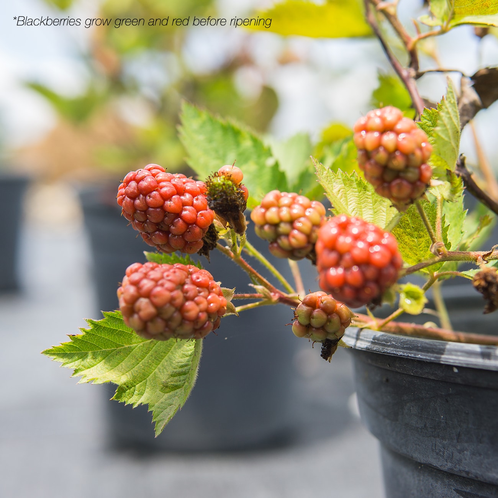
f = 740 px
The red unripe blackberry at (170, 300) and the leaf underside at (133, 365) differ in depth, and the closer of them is the red unripe blackberry.
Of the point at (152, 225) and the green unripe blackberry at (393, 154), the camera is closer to the green unripe blackberry at (393, 154).
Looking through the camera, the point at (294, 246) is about 16.3 centimeters away.
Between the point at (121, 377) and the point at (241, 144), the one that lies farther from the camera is the point at (241, 144).
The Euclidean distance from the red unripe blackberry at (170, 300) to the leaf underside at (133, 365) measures 4.0 centimeters.
